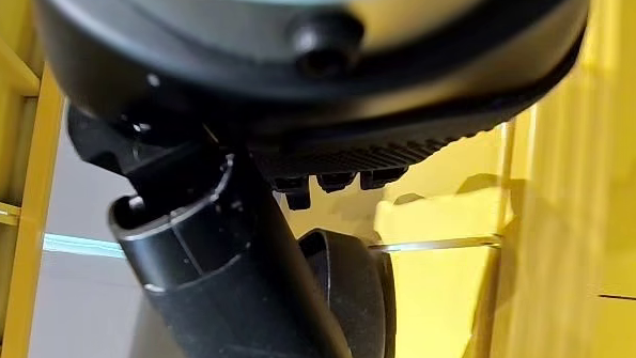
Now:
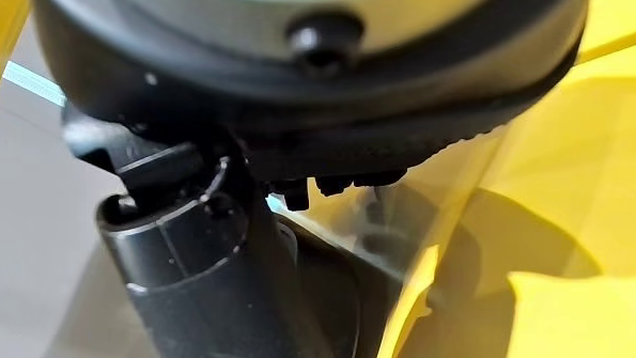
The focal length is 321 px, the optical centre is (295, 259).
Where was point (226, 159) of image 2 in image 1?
on the gripper
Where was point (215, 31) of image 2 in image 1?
on the gripper
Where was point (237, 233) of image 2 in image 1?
on the gripper
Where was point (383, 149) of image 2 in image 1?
on the gripper
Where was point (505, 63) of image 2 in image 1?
on the gripper
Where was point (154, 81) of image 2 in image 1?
on the gripper
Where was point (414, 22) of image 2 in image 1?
on the gripper
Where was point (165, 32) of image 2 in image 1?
on the gripper
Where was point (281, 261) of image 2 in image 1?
on the gripper
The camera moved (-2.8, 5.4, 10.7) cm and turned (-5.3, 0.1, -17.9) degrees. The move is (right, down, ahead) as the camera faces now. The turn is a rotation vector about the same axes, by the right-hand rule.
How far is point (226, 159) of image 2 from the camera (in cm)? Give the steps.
Same point in image 1: it moves with the camera, so can't triangulate
Estimated depth: about 5.5 cm
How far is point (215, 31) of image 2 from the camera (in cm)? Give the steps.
Same point in image 1: it moves with the camera, so can't triangulate
Estimated depth: about 4.0 cm
